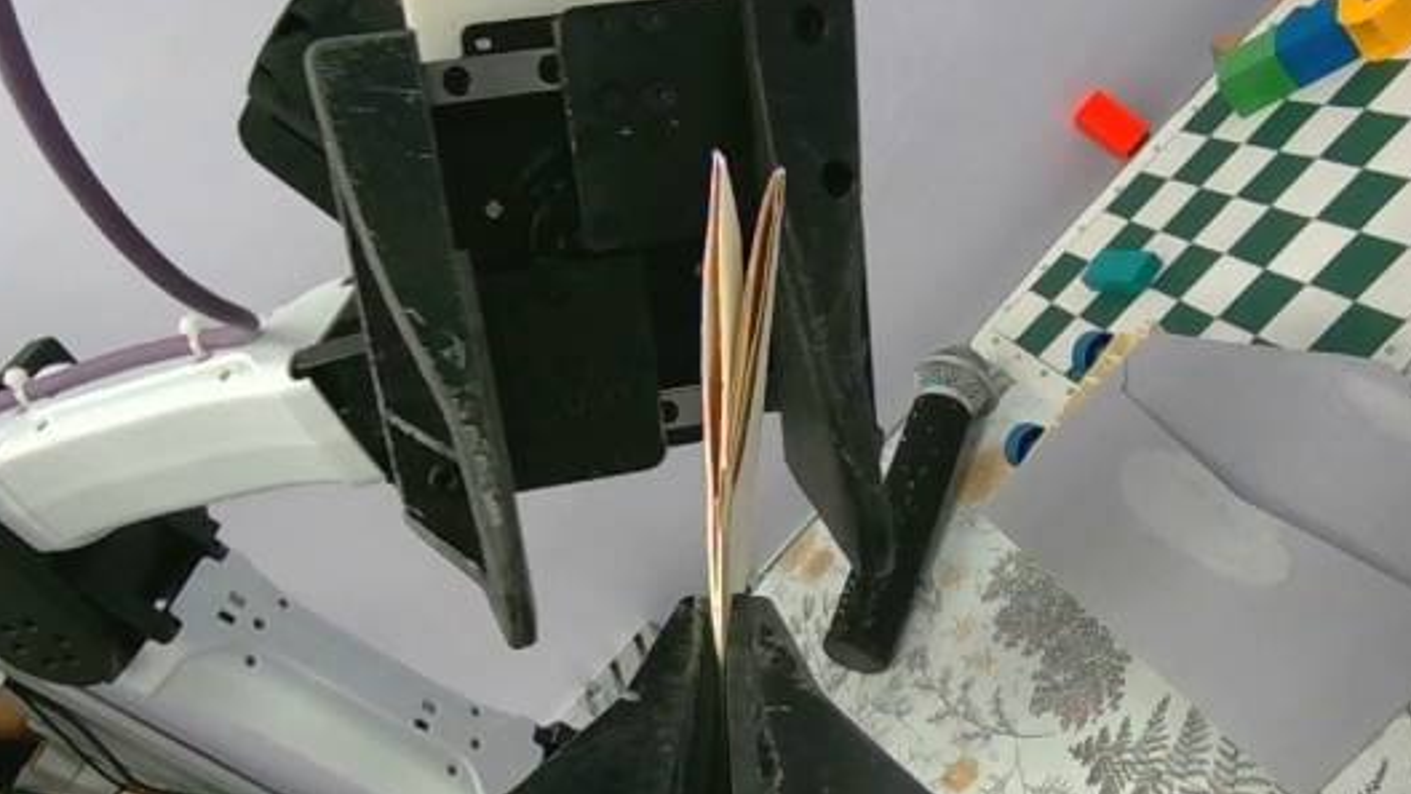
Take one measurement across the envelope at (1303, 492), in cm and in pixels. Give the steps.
Real span ≈ 16.2 cm
Edge pixels: (1147, 661), (1403, 385)
Span in the image = √((1403 - 1147)² + (661 - 385)²) = 376 px
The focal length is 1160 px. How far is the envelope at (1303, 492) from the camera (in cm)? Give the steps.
Depth = focal length · real span / span in the image = 1160 · 16.2 / 376 = 50.0 cm
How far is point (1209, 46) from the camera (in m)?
0.898
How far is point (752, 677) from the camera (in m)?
0.110
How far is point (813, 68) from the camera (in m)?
0.232
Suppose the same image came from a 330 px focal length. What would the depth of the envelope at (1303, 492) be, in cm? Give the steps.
Depth = focal length · real span / span in the image = 330 · 16.2 / 376 = 14.2 cm
